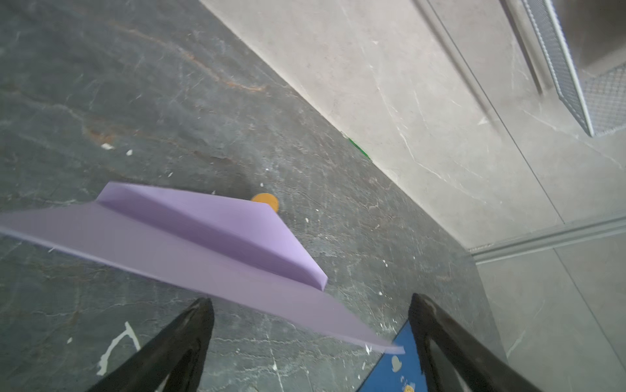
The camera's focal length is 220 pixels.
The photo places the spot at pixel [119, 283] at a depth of 14.8 cm.
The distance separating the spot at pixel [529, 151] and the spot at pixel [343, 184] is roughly 41.3 cm.
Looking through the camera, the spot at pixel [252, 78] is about 34.0 cm away.
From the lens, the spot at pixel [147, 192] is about 17.8 cm away.
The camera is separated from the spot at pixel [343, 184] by 37.7 cm.
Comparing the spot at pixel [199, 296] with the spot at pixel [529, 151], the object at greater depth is the spot at pixel [529, 151].
